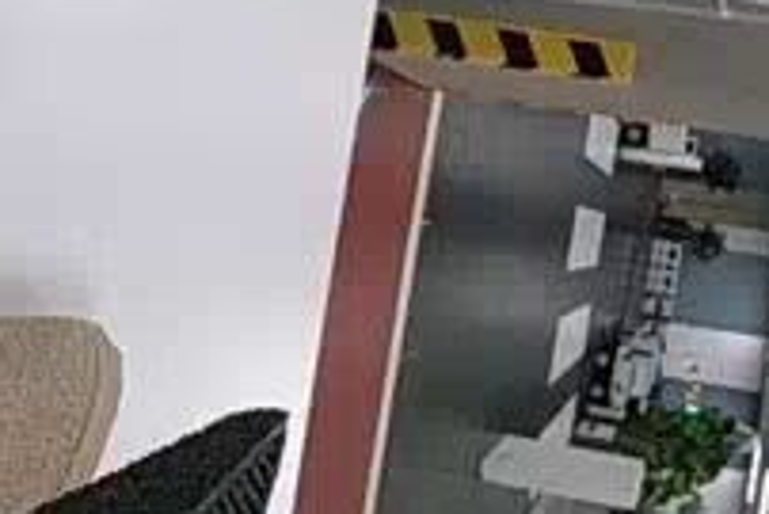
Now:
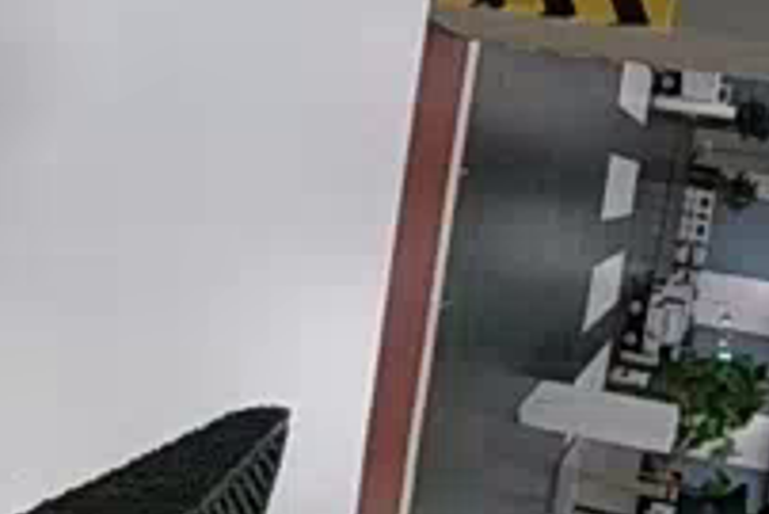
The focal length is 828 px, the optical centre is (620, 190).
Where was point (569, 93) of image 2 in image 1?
[536, 144]
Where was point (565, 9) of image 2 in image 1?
[527, 61]
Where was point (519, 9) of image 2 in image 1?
[481, 60]
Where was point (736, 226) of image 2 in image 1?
[704, 277]
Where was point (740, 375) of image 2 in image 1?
[707, 428]
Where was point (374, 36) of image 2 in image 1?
[303, 84]
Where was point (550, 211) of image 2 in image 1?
[515, 261]
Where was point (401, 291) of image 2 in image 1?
[359, 343]
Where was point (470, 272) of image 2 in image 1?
[431, 324]
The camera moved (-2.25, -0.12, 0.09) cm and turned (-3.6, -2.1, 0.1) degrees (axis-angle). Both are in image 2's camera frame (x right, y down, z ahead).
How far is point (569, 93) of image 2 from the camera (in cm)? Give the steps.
In image 1: (536, 144)
Lens distortion: small
Without the rotation = (536, 144) rotated by (3.6, 2.1, -0.1) degrees = (566, 92)
Disparity in x = 566 - 569 = -3 px, too small to triangulate
Estimated depth: about 492.1 cm
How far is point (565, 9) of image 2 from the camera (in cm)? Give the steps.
In image 1: (527, 61)
Lens distortion: small
Without the rotation = (527, 61) rotated by (3.6, 2.1, -0.1) degrees = (556, 8)
Disparity in x = 556 - 565 = -9 px, too small to triangulate
Estimated depth: about 210.3 cm
